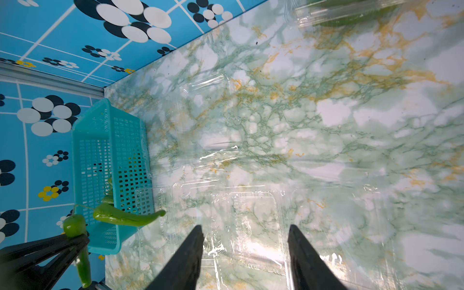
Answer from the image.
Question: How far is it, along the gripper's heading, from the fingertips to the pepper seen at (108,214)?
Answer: About 107 millimetres.

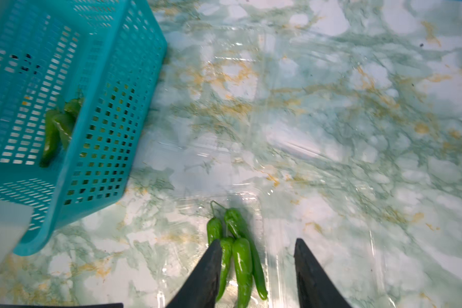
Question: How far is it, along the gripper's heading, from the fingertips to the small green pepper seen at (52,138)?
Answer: About 214 millimetres.

